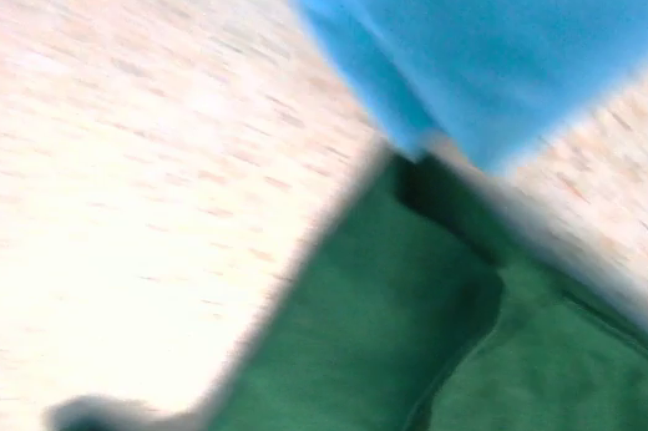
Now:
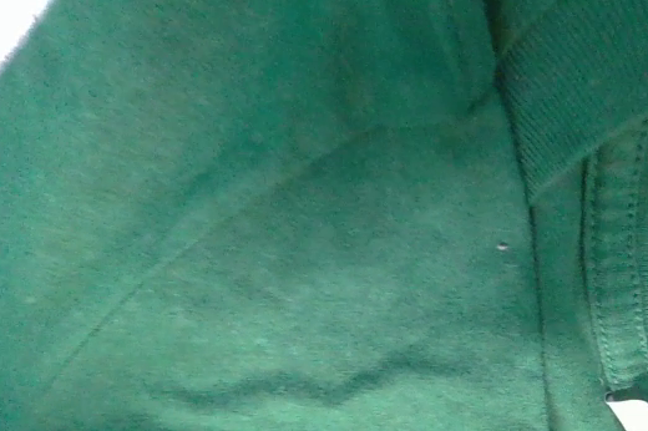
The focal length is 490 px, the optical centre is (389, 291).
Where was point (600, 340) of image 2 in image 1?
out of view
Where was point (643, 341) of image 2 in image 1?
out of view
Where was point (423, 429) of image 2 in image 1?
out of view
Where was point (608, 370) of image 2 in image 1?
out of view
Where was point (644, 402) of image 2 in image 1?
out of view
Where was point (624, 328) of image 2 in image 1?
out of view
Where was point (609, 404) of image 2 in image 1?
out of view
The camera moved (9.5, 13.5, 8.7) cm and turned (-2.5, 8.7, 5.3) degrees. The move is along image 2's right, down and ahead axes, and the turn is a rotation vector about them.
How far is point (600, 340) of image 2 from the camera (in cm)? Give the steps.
Match in image 1: out of view, so can't triangulate
Estimated depth ~ 11.2 cm
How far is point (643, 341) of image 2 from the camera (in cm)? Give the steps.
Match in image 1: out of view, so can't triangulate
Estimated depth ~ 10.9 cm
